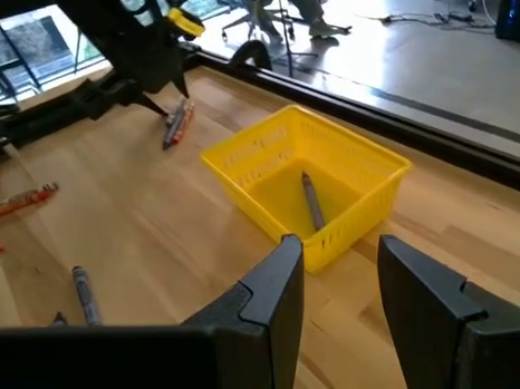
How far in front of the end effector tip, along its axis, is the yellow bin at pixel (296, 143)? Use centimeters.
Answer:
27.5 centimetres.
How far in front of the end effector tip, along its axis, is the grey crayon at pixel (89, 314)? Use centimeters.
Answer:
12.8 centimetres.
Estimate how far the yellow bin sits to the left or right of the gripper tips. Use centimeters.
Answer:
Left 2.7 centimetres.
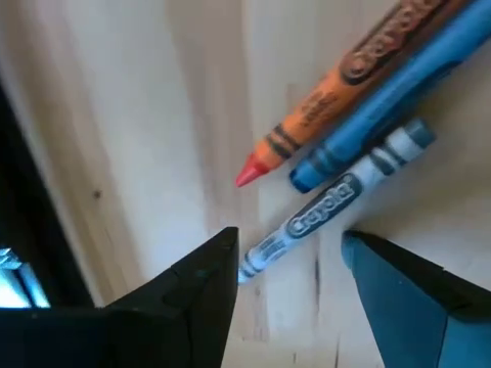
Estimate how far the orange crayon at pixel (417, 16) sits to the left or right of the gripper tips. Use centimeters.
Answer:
Right 2.0 centimetres.
